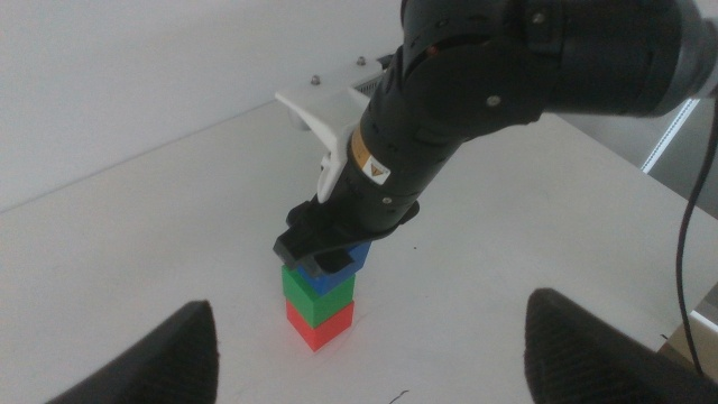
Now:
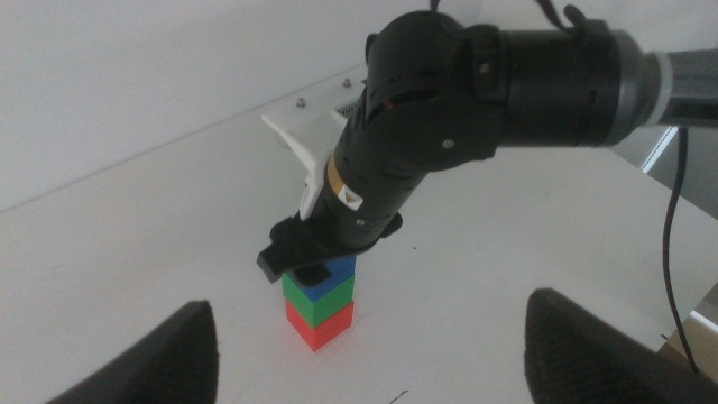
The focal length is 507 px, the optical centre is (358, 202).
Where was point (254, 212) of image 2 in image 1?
[254, 212]
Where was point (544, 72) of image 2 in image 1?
moved
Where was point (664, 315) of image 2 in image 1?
[667, 315]
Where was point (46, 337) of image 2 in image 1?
[45, 337]
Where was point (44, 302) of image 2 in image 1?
[43, 302]
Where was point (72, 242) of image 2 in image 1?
[71, 242]
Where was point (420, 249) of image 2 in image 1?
[420, 249]
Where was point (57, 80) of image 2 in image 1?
[57, 79]
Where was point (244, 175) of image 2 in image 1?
[243, 175]
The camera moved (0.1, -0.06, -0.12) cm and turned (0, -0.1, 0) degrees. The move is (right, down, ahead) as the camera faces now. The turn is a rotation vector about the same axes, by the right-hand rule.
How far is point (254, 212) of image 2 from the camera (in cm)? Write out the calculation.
Same point in image 1: (254, 212)
Lens distortion: small
Corrected for the turn = (254, 212) rotated by (0, 0.1, 0) degrees = (255, 212)
Shift in x = 255 - 254 = 1 px, too small to triangulate
Depth by eye: about 66.9 cm
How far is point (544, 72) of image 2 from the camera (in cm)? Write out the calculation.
Same point in image 1: it moved, so can't triangulate
Depth by eye: about 23.4 cm
